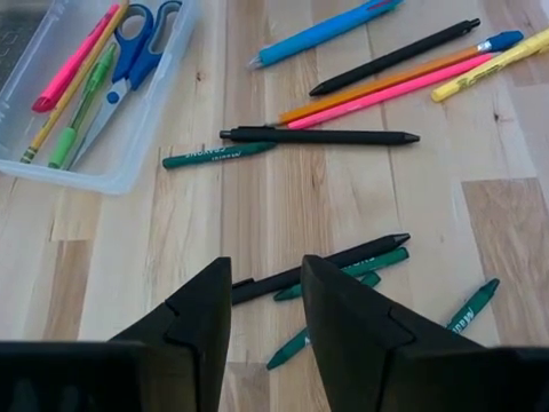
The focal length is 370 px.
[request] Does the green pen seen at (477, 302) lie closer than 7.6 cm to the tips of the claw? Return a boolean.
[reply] False
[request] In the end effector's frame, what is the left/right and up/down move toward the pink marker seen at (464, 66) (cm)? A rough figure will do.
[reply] 16 right / 6 up
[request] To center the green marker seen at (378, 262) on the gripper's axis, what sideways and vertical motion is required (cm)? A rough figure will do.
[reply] 8 right / 5 down
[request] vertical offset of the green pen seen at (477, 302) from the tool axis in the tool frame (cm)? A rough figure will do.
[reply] 7 down
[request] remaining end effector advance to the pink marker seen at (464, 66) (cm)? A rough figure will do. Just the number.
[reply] 20
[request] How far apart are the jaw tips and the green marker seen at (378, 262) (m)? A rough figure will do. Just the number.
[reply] 0.15
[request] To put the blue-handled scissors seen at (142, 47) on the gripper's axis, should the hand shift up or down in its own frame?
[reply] up
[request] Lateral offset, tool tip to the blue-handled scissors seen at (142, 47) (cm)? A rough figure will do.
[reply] 9 left
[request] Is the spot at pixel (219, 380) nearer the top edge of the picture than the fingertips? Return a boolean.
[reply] False
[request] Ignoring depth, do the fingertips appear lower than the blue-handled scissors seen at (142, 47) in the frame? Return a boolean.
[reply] True
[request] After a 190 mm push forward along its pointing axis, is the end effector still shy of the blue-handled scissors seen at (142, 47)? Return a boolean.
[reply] True
